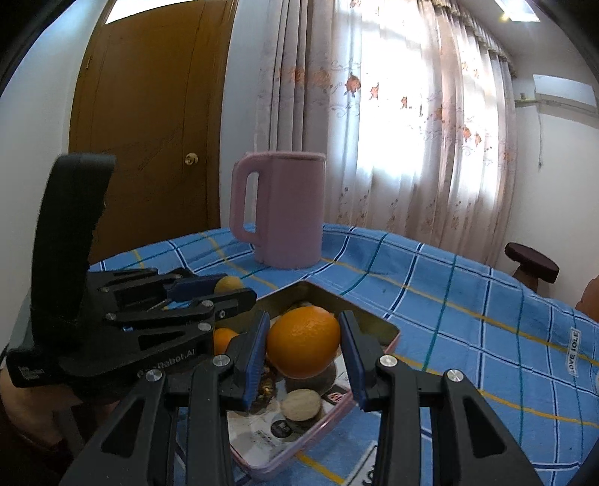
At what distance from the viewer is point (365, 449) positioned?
13.4 cm

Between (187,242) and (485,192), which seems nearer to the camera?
(187,242)

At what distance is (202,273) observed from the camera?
1.255ft

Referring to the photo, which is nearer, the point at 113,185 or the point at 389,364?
the point at 389,364

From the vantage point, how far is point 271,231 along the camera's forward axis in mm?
409

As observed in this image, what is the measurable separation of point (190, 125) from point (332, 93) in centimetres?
66.0

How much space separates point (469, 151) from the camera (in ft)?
3.98

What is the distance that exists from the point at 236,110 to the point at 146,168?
0.47 meters

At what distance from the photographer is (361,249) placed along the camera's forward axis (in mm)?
455

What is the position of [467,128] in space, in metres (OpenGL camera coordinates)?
(1.174, 0.917, -1.125)

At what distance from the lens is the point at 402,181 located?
1.15 meters

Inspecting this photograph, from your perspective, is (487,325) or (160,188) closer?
(487,325)

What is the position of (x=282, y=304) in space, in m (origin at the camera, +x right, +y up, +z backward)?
(-0.025, -0.061, -0.294)

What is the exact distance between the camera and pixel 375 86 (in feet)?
2.91

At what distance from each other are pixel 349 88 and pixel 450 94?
2.558 feet

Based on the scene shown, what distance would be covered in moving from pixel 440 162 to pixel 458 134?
329 millimetres

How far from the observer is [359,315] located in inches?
10.03

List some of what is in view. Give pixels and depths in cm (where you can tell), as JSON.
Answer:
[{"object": "wooden door", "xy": [150, 131], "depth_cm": 71.2}, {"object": "dark stool", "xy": [532, 264]}, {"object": "tray", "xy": [378, 322], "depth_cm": 23.6}, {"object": "yellow-green fruit", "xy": [229, 284], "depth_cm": 17.1}]
